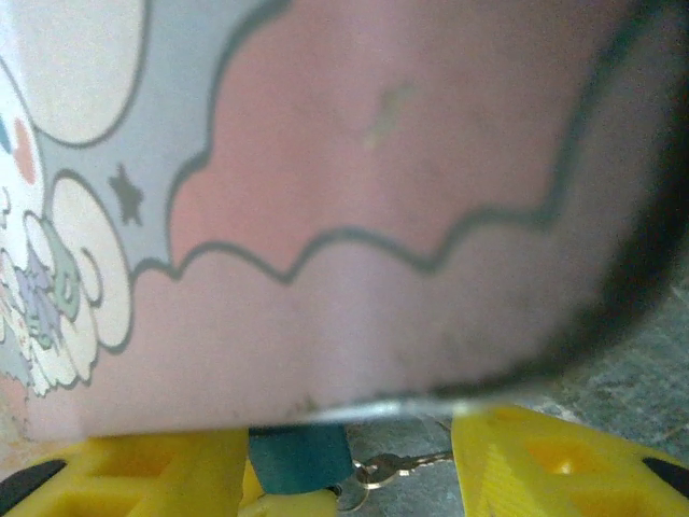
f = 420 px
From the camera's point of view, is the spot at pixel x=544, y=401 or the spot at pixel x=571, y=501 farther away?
spot at pixel x=544, y=401
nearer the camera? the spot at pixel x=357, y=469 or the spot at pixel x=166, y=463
spot at pixel x=166, y=463
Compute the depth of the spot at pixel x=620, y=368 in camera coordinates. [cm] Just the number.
8.4
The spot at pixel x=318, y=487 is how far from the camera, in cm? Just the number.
10.6
